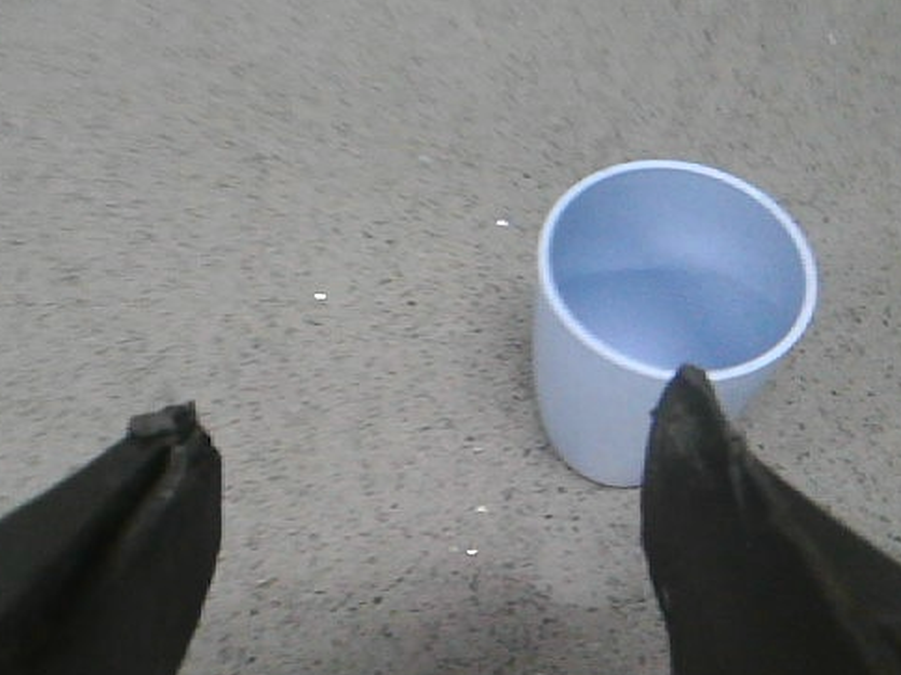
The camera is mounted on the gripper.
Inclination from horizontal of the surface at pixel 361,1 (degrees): 0
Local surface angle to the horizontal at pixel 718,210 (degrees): 83
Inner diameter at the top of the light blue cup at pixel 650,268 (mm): 72
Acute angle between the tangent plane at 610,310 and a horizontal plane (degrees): 83
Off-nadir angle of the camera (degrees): 32
